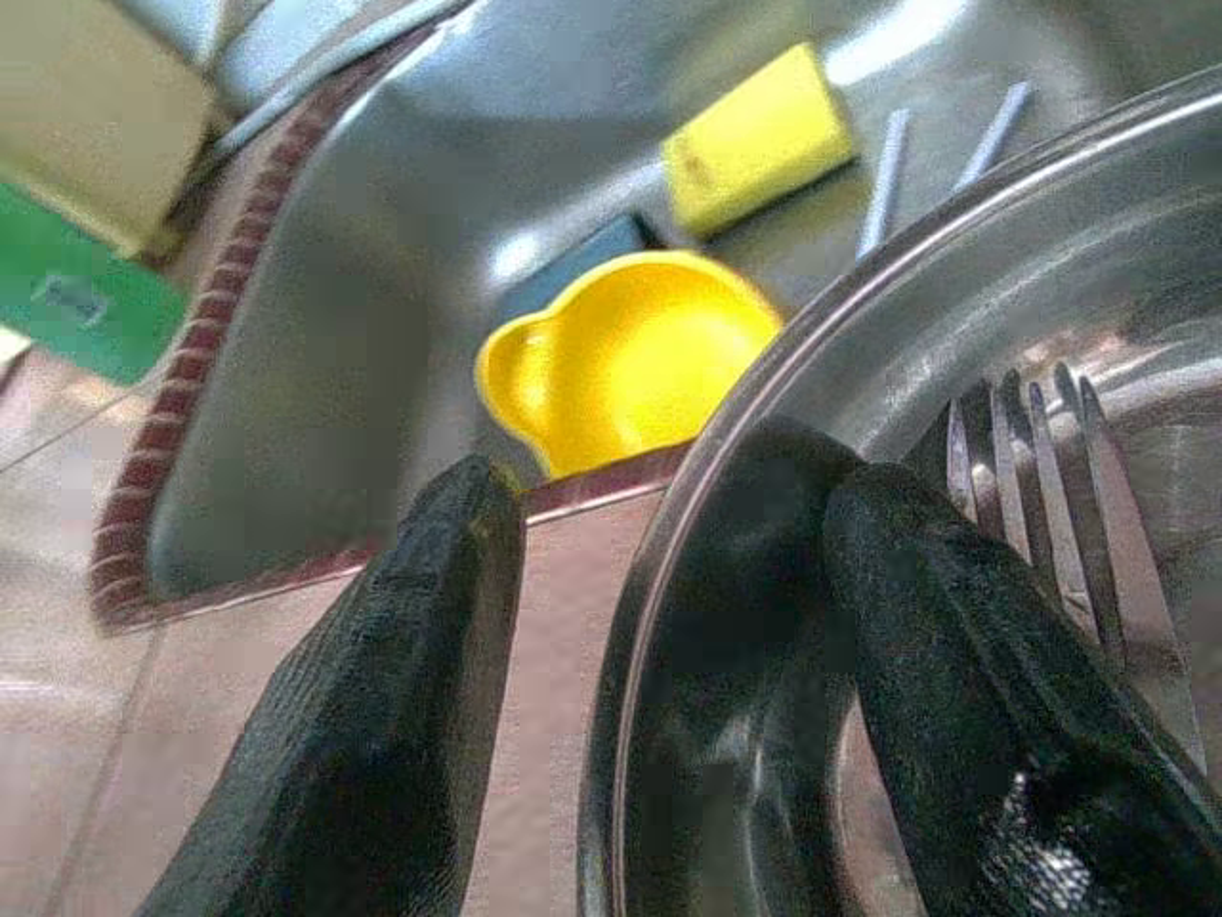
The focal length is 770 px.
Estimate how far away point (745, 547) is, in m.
0.111
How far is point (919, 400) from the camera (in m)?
0.117
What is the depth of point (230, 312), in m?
0.391
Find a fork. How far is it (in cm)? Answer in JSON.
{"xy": [1072, 520], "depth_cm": 10.6}
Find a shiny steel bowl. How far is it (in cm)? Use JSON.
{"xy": [736, 801], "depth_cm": 11.0}
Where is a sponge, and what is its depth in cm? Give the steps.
Location: (774, 132)
Opposite edges: (668, 184), (832, 97)
Size in the image = √((832 − 668)² + (184 − 97)²) = 186 px
Real size ≈ 9.2 cm
Distance from the camera = focal length × real size ÷ size in the image = 770 × 9.2 ÷ 186 = 38.1 cm
